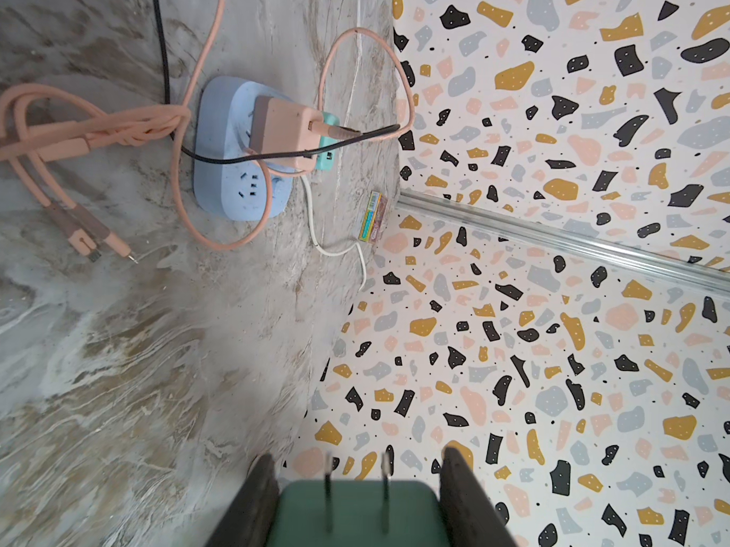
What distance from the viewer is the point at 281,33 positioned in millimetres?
303

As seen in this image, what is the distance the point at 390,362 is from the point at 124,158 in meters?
0.65

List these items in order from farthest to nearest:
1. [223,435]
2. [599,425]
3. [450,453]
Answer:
[599,425]
[223,435]
[450,453]

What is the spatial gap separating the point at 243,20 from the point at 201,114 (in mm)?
79

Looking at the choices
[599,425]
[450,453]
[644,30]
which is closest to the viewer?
[450,453]

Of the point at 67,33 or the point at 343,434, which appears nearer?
the point at 67,33

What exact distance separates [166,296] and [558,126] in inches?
25.37

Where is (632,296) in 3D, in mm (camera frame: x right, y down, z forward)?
(572, 46, 790)

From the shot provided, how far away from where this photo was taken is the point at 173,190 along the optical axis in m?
0.24

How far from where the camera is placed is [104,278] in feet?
0.71

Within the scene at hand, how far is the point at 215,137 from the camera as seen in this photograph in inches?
9.42

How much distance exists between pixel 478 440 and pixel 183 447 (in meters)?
0.56

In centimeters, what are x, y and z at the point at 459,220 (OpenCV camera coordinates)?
(22.9, -12.2, 88.6)

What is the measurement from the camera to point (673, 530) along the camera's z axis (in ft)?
2.12

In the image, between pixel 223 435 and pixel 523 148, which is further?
pixel 523 148

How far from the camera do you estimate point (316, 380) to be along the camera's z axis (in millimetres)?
679

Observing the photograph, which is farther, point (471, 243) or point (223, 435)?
point (471, 243)

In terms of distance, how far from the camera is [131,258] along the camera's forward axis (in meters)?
0.23

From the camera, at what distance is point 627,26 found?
0.47 meters

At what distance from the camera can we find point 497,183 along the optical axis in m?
0.78

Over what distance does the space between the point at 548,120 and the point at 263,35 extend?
0.52m

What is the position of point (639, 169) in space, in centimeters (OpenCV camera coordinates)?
(47.0, -16.7, 63.1)

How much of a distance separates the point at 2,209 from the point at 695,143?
2.618ft
